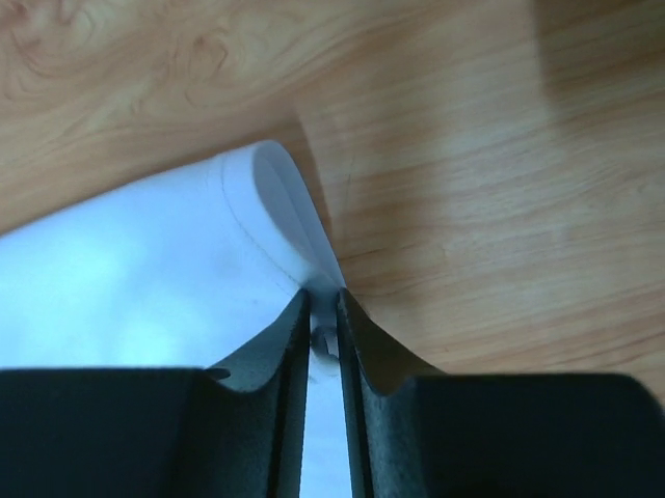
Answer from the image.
Distance of point (259, 80) from the lens in cm? Leave out the unit.
12.7

Which is nearer in depth, point (378, 283) or point (393, 24)?
point (393, 24)

Depth estimate for point (166, 83), please. Answer in cm. Leave out the unit.
13.3

What's the depth to point (24, 24) in cm? Leave out the unit.
13.4

